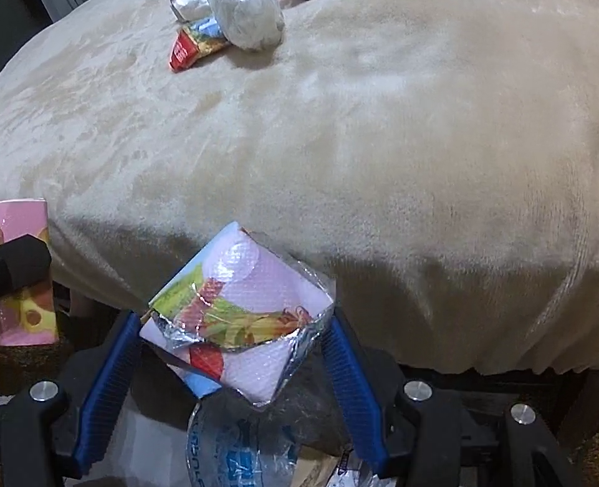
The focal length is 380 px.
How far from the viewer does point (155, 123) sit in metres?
0.249

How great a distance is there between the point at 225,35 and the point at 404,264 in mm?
207

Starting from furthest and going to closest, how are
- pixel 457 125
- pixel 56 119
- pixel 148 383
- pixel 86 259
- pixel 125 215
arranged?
1. pixel 148 383
2. pixel 56 119
3. pixel 86 259
4. pixel 125 215
5. pixel 457 125

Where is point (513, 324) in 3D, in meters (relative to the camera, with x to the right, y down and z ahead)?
(0.124, 0.046, 0.191)

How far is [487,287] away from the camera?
176mm

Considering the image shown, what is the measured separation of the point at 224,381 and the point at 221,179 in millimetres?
134

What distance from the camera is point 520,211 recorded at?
0.160 m

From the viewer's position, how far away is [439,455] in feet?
0.200

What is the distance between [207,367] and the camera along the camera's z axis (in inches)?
3.90

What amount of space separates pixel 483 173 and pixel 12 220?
211 mm

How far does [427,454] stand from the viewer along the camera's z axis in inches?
2.42

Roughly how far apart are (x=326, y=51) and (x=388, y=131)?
0.310ft

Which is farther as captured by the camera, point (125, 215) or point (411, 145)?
point (125, 215)

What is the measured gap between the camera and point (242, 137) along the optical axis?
218 mm

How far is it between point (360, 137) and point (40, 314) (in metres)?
0.174

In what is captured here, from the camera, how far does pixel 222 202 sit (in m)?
0.206

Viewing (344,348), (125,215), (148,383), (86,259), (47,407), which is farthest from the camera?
(148,383)

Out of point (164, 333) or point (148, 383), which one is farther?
point (148, 383)

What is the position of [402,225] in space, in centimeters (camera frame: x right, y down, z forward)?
(4.9, -0.8, 17.8)

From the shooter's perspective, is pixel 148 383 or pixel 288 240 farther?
pixel 148 383

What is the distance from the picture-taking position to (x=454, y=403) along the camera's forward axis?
0.251ft

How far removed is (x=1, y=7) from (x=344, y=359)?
1798 millimetres

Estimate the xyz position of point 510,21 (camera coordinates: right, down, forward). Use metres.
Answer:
(0.174, -0.164, 0.228)
